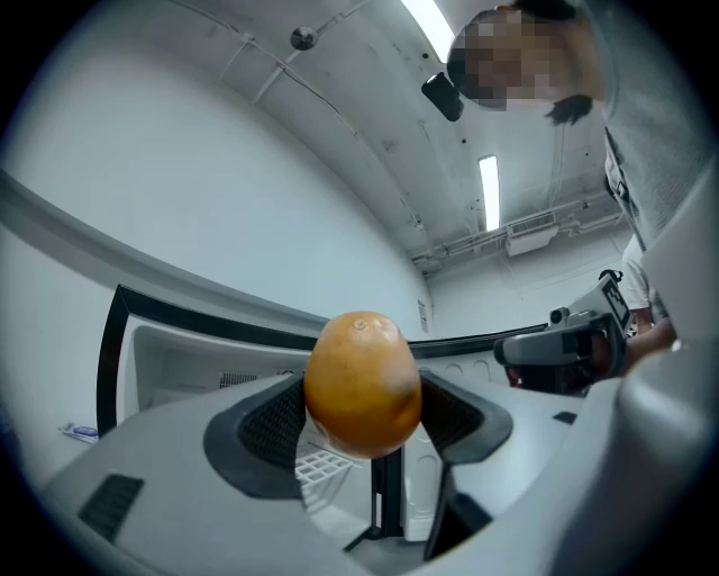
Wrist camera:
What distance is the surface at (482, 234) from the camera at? 2.54 metres
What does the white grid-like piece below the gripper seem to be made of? It seems to be made of white plastic.
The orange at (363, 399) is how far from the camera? 0.06 metres
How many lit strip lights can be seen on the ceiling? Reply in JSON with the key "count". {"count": 2}
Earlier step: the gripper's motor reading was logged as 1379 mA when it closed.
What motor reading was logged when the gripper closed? 1379 mA
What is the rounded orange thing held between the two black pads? A piece of fruit
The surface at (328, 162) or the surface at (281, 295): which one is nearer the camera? the surface at (281, 295)
